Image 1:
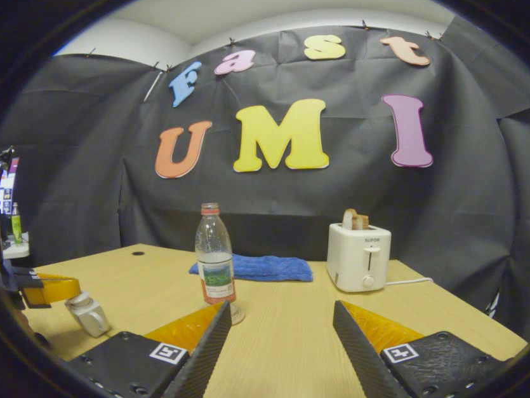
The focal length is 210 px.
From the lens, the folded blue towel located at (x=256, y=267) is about 56 cm away.
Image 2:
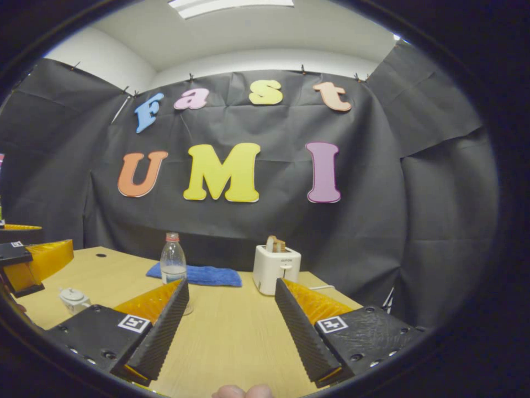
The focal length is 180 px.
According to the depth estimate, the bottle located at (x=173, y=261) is 33 cm from the camera.
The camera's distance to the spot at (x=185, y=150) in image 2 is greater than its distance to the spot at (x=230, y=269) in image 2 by 14 cm.
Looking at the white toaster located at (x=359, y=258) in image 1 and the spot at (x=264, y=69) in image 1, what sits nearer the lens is the white toaster located at (x=359, y=258) in image 1.
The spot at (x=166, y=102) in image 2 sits 96 cm from the camera.
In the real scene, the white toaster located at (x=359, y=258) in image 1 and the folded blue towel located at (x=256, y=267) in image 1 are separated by 30 cm, point to point.
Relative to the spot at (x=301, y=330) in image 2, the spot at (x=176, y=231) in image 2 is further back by 64 cm.
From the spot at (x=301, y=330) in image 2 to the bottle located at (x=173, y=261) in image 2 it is 35 cm.
